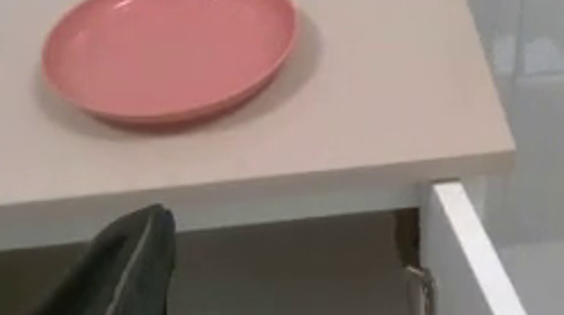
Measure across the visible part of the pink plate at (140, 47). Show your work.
Actual size ~ 16.8 cm
Opposite edges: (44, 47), (291, 47)
Size in pixels = 291 - 44 = 247 px
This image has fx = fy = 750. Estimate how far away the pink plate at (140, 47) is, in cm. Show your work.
Depth = focal length * actual size / size in pixels = 750 * 16.8 / 247 = 51.0 cm
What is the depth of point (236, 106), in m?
0.496
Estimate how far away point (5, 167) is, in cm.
45.8
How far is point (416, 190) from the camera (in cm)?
51.7
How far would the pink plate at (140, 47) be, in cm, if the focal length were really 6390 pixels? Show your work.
Depth = focal length * actual size / size in pixels = 6390 * 16.8 / 247 = 434.6 cm
